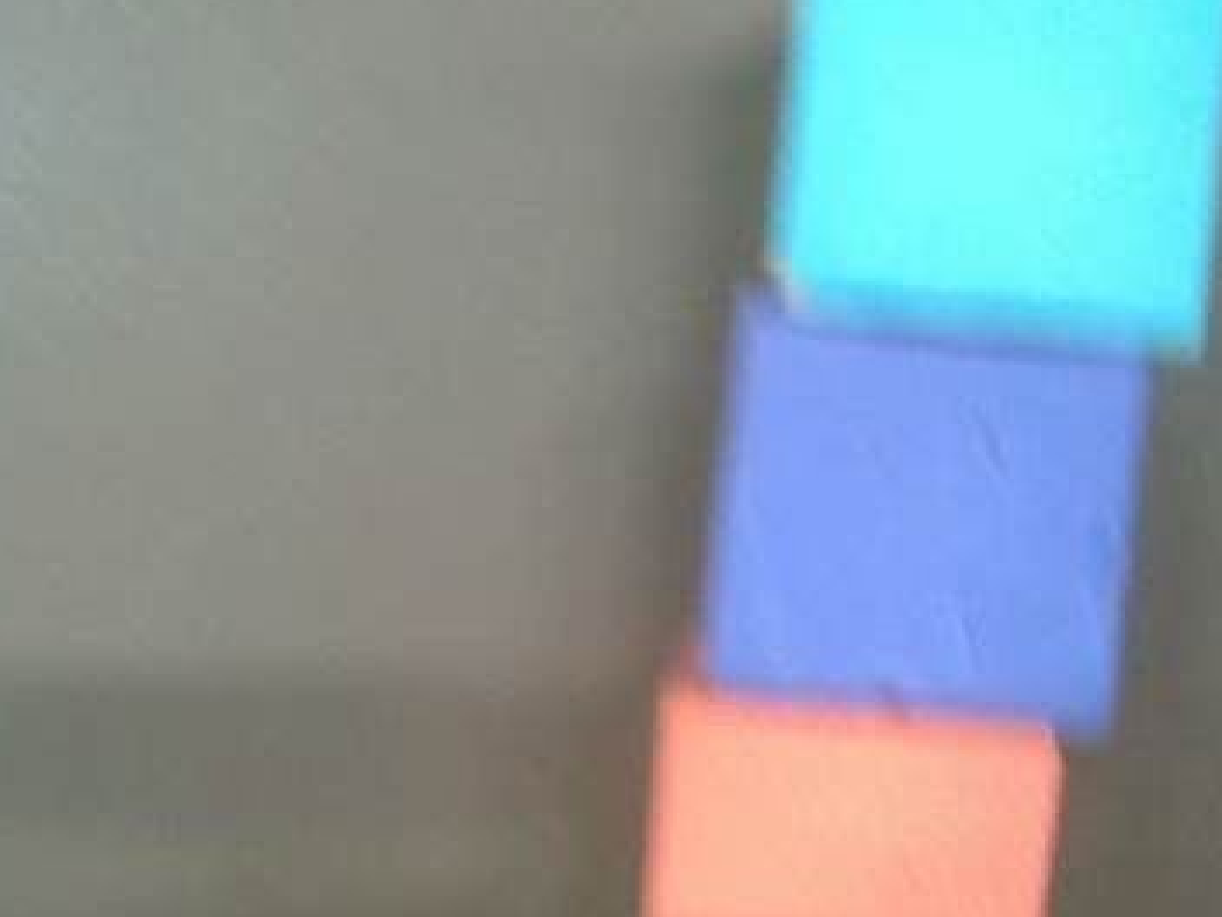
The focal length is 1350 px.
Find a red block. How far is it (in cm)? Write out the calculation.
Location: (852, 863)
Opposite edges: (652, 862), (1041, 911)
Size in the image = √((1041 − 652)² + (911 − 862)²) = 392 px
Physical size ≈ 6.0 cm
Depth = focal length × physical size / size in the image = 1350 × 6.0 / 392 = 20.7 cm
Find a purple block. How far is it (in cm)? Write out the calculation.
Location: (921, 519)
Opposite edges: (715, 487), (1128, 544)
Size in the image = √((1128 − 715)² + (544 − 487)²) = 417 px
Physical size ≈ 6.4 cm
Depth = focal length × physical size / size in the image = 1350 × 6.4 / 417 = 20.7 cm
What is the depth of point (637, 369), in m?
0.26
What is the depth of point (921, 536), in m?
0.21
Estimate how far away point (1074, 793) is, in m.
0.26
